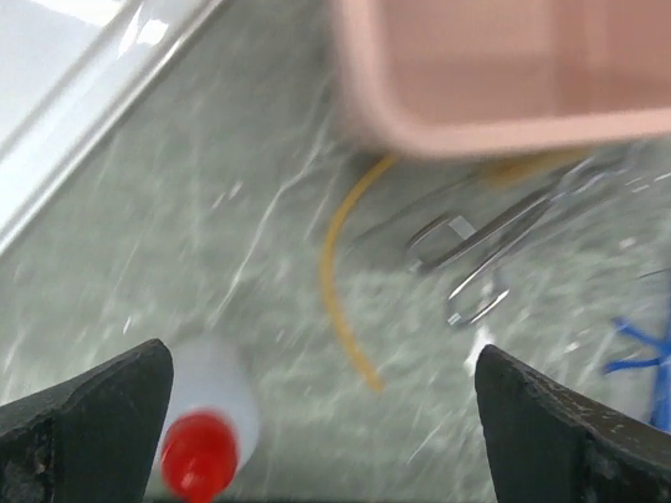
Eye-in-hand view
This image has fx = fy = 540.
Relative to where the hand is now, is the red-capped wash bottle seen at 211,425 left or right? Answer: Left.
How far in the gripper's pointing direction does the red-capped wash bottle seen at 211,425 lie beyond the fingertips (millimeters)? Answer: 20 millimetres.
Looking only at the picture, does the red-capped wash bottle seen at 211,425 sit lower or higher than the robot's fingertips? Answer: Lower.
